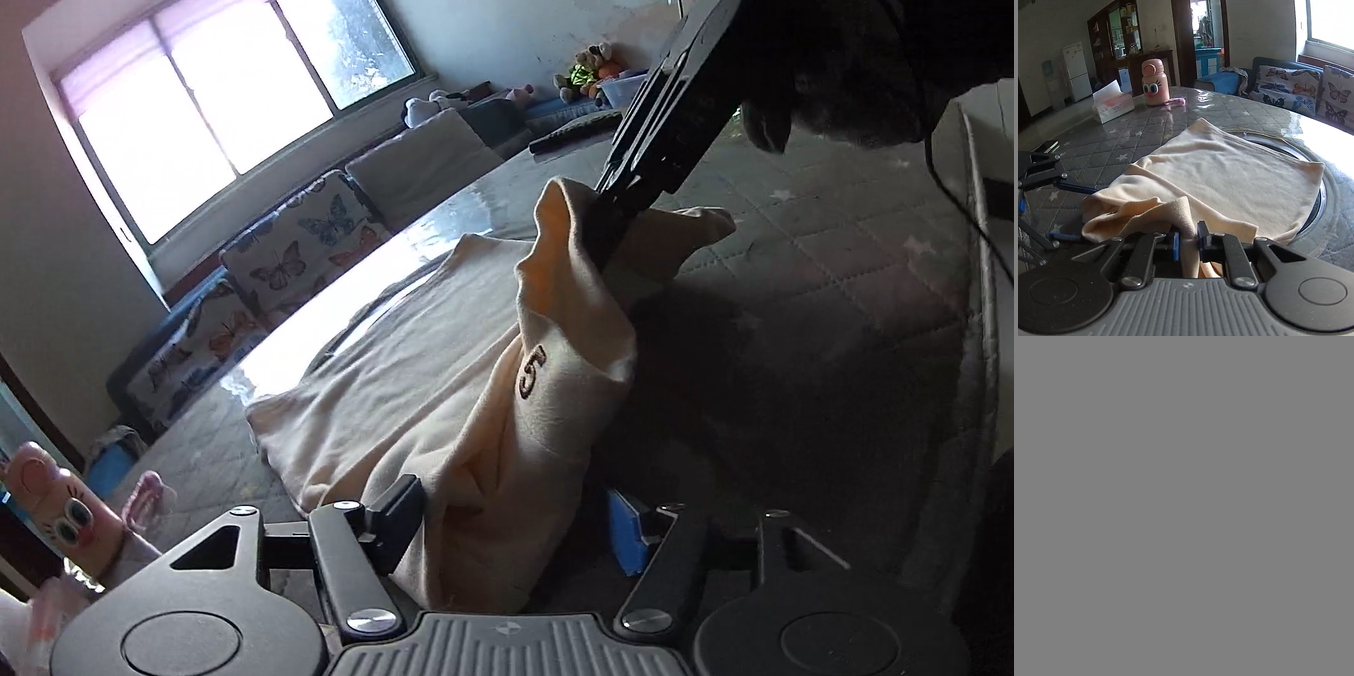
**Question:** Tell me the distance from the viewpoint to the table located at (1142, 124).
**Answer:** 0.49 m

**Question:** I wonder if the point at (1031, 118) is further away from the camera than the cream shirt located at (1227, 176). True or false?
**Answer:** true

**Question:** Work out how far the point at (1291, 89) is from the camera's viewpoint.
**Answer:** 1.38 m

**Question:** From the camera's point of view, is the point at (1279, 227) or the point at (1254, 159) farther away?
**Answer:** the point at (1254, 159)

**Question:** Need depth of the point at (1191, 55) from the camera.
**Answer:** 2.52 m

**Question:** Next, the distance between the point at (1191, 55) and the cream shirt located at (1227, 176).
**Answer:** 2.80 m

